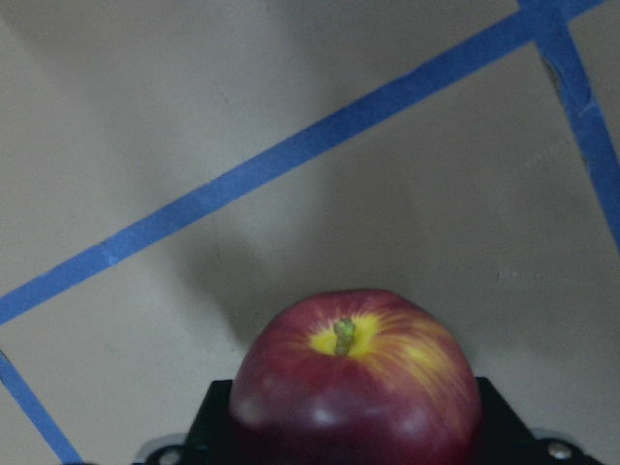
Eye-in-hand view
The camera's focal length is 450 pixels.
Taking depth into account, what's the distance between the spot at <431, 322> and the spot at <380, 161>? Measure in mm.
57 millimeters
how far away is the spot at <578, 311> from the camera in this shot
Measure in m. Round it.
0.16 meters
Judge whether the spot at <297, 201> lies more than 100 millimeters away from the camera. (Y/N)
Y
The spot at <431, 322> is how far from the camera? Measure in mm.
147 millimeters
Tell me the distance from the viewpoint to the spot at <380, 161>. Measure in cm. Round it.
16 centimeters
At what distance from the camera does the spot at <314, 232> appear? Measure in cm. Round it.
16 centimeters
